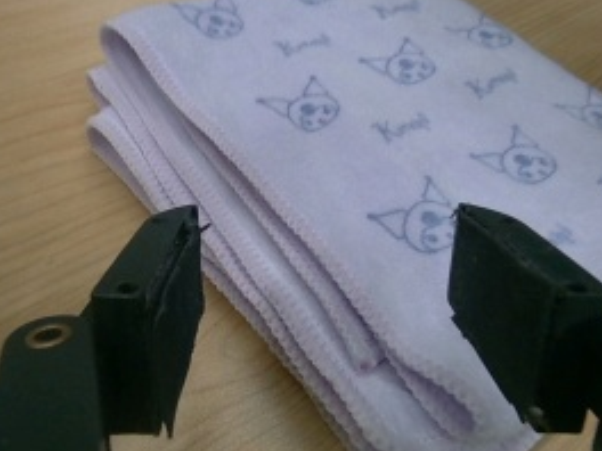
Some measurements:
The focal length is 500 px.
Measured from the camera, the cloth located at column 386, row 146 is 17.1 cm away.
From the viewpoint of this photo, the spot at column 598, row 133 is 19.5 cm away.
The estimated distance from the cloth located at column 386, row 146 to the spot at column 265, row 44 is 6.7 cm.
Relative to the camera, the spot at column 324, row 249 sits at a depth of 13.8 cm.
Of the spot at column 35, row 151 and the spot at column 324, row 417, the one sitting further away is the spot at column 35, row 151.
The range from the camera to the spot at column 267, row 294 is 13.9 cm.
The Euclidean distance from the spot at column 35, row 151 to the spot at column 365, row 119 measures 12.6 cm.
